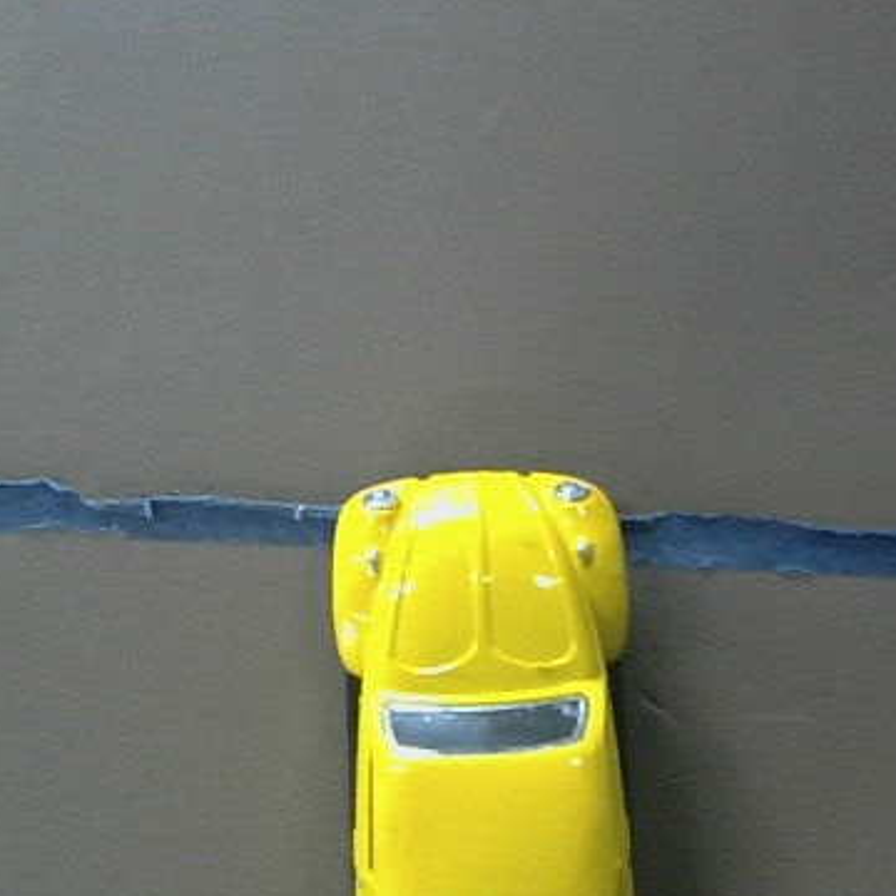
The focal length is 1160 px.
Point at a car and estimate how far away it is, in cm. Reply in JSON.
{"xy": [479, 581], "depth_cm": 17.9}
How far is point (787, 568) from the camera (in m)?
0.206
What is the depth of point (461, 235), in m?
0.215
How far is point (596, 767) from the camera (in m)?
0.166
